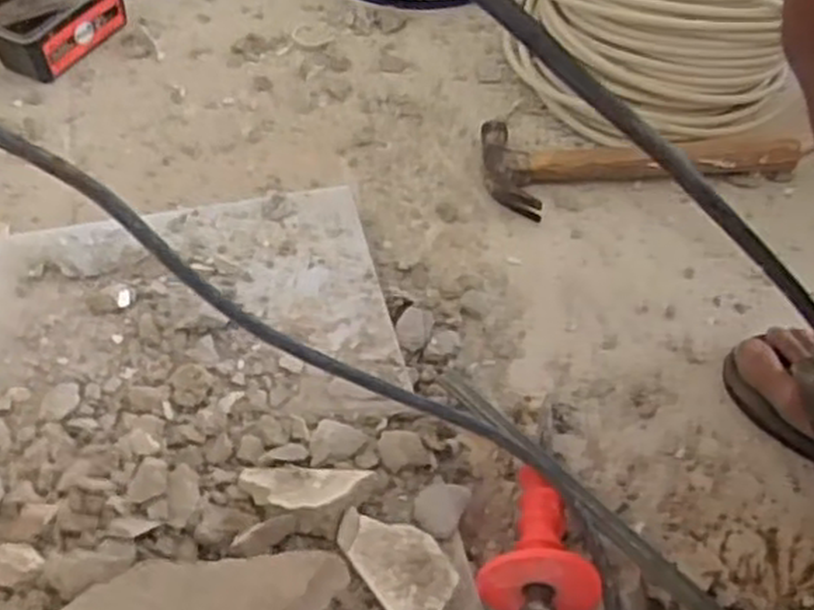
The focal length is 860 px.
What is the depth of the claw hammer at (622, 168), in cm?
83.7
